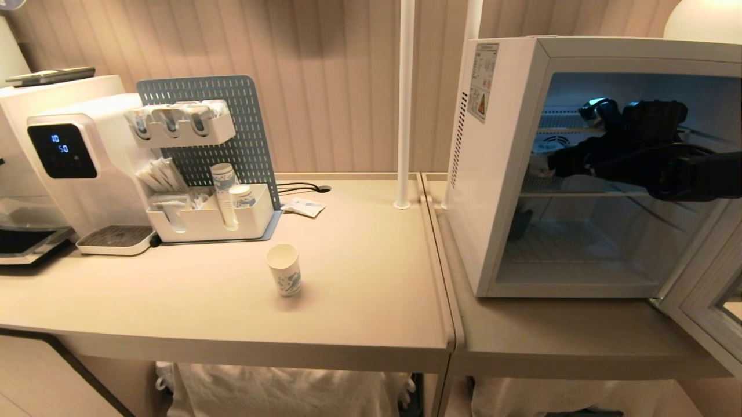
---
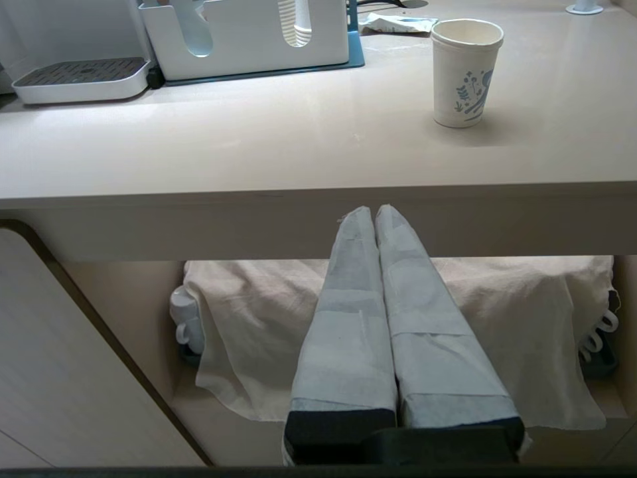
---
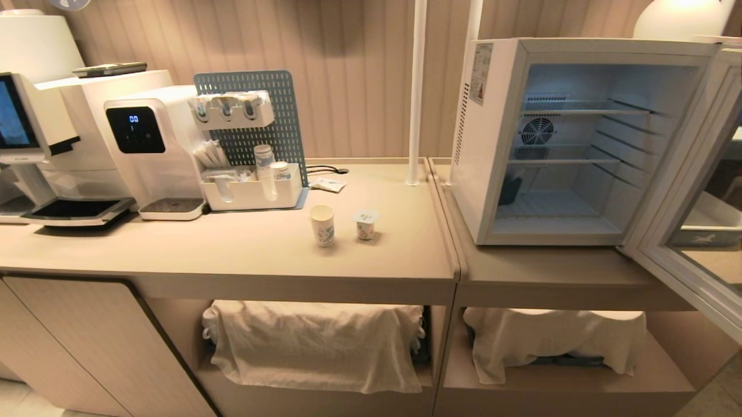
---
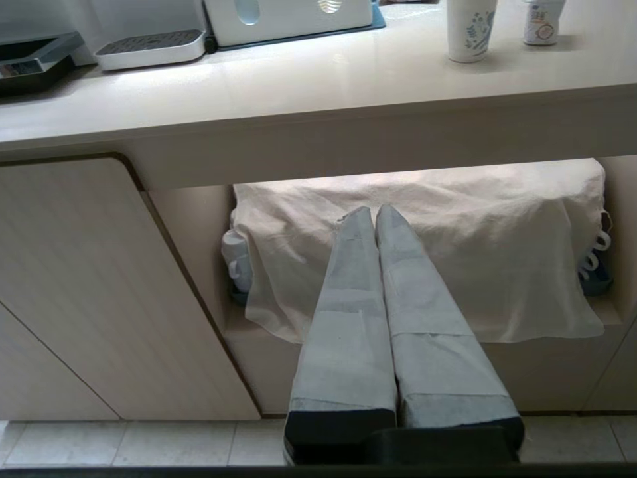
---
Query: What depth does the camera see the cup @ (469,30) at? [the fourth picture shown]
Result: approx. 22.0 inches
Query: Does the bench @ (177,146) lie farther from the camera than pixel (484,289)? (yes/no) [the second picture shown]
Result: no
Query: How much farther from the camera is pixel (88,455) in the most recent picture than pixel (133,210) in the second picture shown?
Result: 29.5 inches
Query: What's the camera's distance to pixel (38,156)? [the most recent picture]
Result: approx. 24.9 inches
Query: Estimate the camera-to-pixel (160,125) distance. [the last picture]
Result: approx. 22.8 inches
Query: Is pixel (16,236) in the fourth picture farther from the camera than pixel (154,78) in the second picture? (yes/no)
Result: yes
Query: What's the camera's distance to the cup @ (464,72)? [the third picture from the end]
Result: approx. 16.7 inches
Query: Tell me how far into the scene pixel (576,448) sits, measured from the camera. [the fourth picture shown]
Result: approx. 40.2 inches
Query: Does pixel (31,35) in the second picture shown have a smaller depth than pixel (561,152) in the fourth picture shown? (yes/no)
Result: no
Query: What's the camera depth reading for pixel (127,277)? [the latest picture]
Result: approx. 31.1 inches
